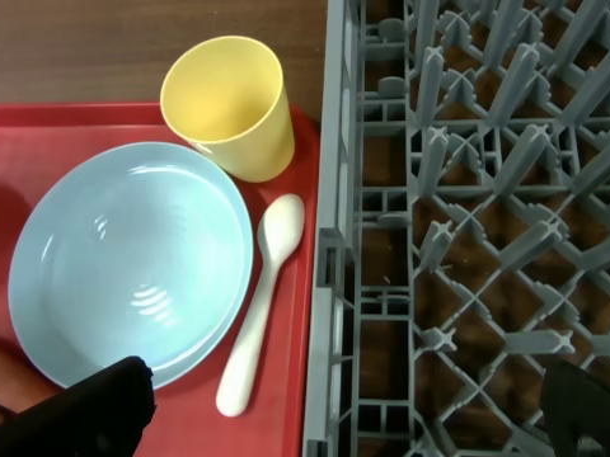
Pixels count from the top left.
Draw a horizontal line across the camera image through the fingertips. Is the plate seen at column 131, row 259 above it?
yes

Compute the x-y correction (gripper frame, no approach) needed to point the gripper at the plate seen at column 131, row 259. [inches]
left by 6.4 in, then down by 3.2 in

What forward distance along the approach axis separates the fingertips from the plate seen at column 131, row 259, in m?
0.200 m

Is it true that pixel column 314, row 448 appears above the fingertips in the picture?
no

